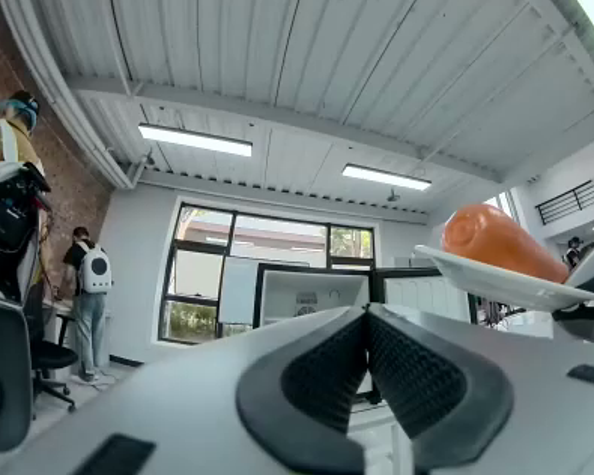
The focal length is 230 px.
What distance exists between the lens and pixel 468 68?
3.946 feet

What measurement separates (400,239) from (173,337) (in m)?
4.375

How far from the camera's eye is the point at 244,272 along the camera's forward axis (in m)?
3.300

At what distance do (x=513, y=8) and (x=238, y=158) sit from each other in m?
3.373

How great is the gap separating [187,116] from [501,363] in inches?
116.44

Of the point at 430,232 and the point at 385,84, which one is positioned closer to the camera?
the point at 385,84

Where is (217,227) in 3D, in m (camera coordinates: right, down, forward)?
(-1.374, -0.146, 4.021)

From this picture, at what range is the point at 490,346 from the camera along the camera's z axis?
0.058m

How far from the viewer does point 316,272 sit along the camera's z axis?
2.693 feet

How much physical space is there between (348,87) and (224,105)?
1.172m

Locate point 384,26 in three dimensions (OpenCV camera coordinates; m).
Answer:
(0.528, -1.500, 1.105)

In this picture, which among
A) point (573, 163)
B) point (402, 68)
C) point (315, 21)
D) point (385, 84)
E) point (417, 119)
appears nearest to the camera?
point (315, 21)

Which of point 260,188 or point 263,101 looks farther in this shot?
point 260,188

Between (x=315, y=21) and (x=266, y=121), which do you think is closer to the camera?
(x=315, y=21)

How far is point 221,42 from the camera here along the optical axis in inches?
56.93

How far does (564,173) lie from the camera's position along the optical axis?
3487mm

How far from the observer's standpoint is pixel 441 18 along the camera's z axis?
91.0cm

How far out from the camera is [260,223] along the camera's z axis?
4136mm

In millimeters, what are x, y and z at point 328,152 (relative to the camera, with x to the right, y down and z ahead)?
(365, -1061, 2700)

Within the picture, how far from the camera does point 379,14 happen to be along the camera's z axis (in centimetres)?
102.8

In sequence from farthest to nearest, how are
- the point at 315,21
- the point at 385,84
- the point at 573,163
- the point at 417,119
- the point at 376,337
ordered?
the point at 573,163, the point at 417,119, the point at 385,84, the point at 315,21, the point at 376,337

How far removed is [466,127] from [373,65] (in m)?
1.347

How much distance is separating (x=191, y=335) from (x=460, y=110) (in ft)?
15.747
